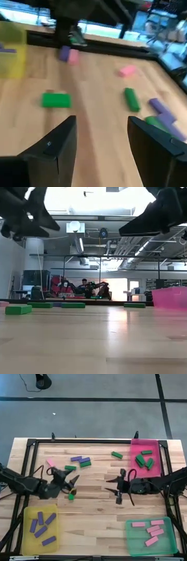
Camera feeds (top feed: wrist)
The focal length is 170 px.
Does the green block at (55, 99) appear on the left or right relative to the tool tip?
left
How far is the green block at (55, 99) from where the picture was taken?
35.0 cm
